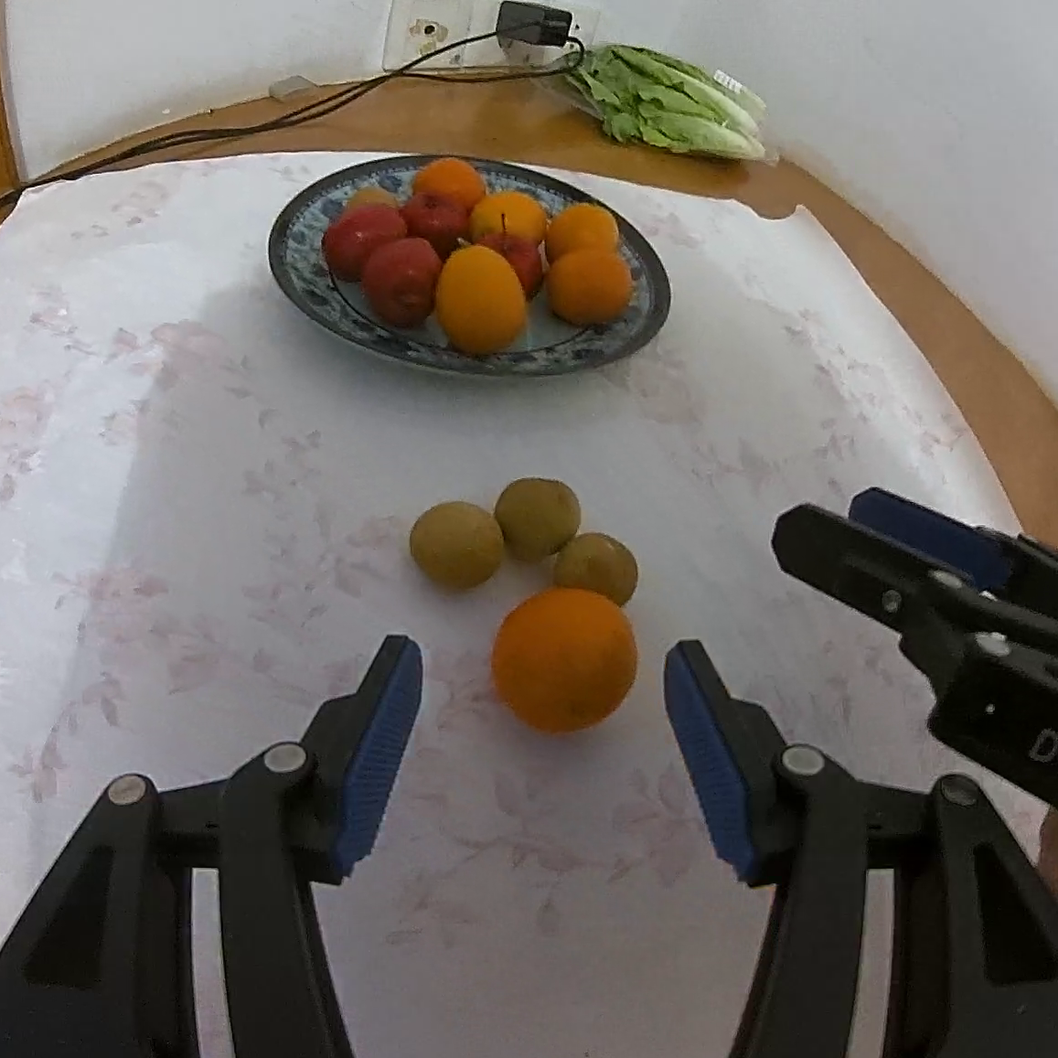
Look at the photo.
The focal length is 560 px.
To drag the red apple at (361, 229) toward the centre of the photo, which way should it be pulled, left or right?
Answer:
right
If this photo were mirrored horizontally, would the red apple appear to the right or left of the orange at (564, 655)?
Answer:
right
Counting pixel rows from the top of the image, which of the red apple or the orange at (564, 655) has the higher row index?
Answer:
the orange
